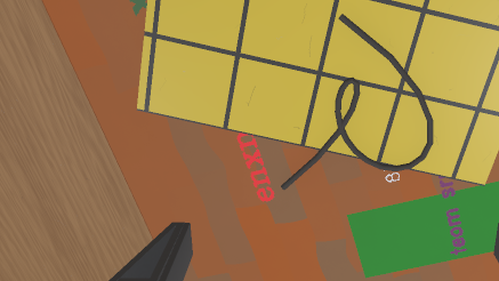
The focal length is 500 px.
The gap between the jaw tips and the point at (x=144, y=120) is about twenty-seven centimetres.
